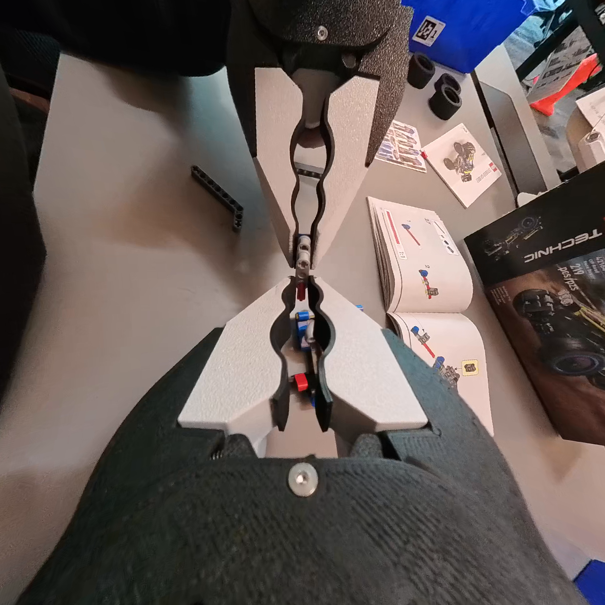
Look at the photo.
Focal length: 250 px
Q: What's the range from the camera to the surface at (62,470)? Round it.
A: 6 inches
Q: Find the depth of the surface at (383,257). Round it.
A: 10 inches
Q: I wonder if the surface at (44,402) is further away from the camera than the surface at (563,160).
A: No
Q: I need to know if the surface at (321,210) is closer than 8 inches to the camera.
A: Yes
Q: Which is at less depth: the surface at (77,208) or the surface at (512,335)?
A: The surface at (77,208)
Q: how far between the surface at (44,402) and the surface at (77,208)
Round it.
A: 5 inches
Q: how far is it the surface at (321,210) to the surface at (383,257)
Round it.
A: 5 inches
